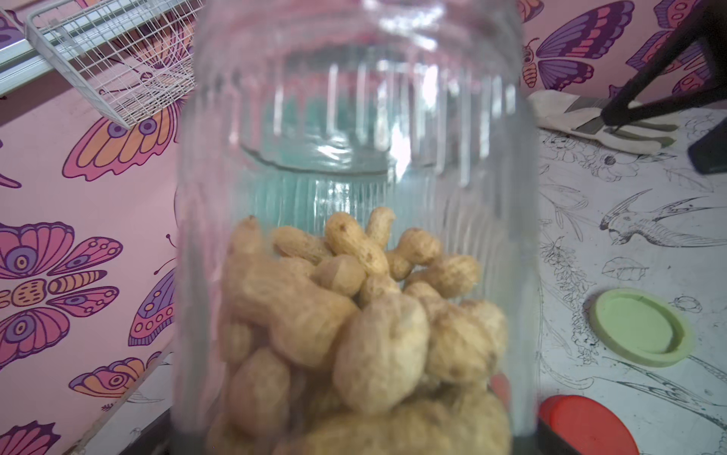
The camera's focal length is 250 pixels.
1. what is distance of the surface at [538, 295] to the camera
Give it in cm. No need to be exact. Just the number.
35
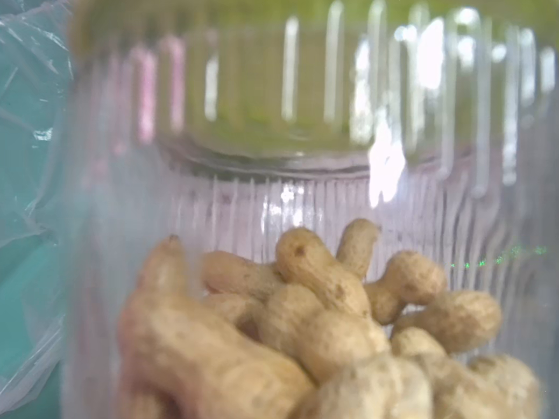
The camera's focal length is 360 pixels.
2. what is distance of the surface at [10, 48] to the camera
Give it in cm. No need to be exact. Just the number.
17
